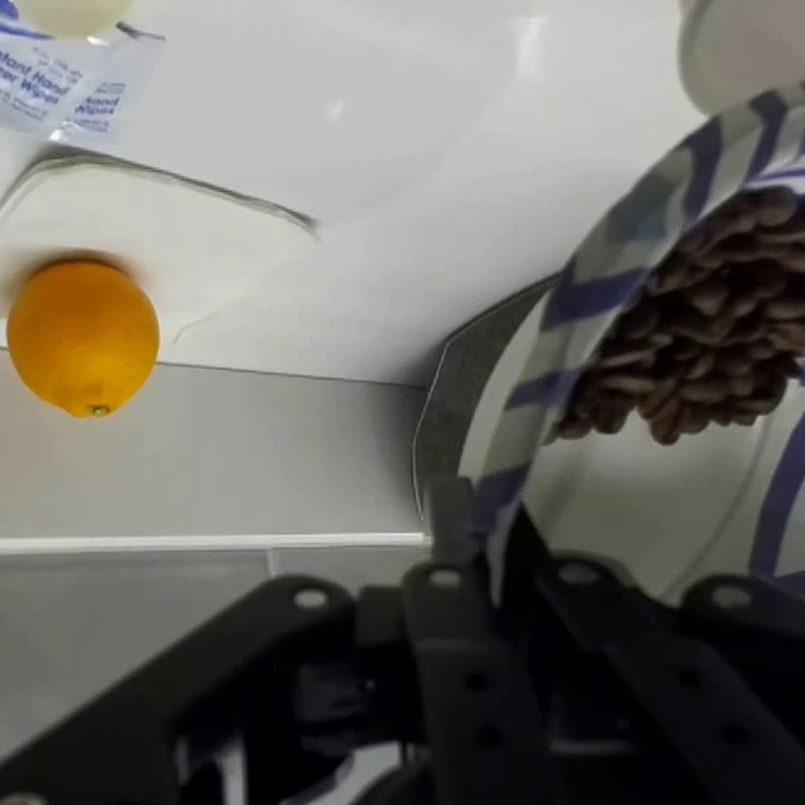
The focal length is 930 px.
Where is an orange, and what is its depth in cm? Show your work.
Location: (82, 324)
Opposite edges: (15, 300), (150, 371)
Apparent size = sqrt((150 - 15)^2 + (371 - 300)^2) = 153 px
Physical size: about 6.2 cm
Distance = focal length * physical size / apparent size = 930 * 6.2 / 153 = 37.7 cm
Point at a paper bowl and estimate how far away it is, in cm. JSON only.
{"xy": [787, 499], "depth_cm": 19.1}
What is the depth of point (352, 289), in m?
0.468
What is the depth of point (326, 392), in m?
0.568
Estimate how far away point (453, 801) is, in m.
0.078
